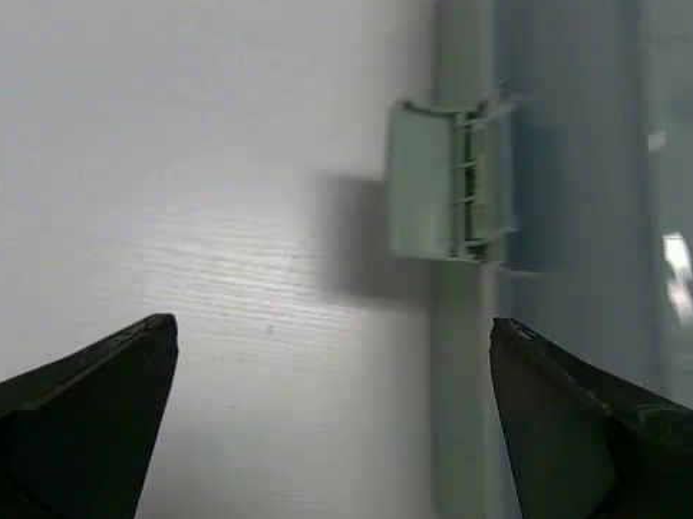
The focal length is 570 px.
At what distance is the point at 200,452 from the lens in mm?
343

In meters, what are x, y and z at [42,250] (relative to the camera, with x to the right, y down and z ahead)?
(-0.185, -0.006, 0.342)

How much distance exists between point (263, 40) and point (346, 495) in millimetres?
316

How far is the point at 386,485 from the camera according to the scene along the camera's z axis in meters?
0.367

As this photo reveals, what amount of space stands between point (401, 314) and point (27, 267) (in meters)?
0.238

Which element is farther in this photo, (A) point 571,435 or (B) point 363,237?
(B) point 363,237

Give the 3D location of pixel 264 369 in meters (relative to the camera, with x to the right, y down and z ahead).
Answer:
(-0.053, 0.071, 0.362)

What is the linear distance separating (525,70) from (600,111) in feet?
0.191

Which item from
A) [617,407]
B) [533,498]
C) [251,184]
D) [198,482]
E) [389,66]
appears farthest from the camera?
[389,66]

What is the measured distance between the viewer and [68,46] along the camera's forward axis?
367mm

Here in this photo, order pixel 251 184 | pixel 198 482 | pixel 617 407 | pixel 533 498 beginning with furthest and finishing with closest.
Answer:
pixel 251 184 > pixel 198 482 > pixel 533 498 > pixel 617 407

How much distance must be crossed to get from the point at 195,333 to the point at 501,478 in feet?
0.653

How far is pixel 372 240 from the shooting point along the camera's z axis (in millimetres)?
396

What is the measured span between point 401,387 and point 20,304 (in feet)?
0.798

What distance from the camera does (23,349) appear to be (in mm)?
329

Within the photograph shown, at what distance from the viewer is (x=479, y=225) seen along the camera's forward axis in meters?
0.306

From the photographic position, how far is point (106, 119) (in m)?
0.366

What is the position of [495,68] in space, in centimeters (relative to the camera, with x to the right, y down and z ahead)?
(8.5, -10.8, 31.9)

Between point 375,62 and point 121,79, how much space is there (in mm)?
180

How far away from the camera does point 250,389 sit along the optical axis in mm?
357

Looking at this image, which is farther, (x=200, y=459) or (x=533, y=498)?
(x=200, y=459)

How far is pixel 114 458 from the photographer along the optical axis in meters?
0.113
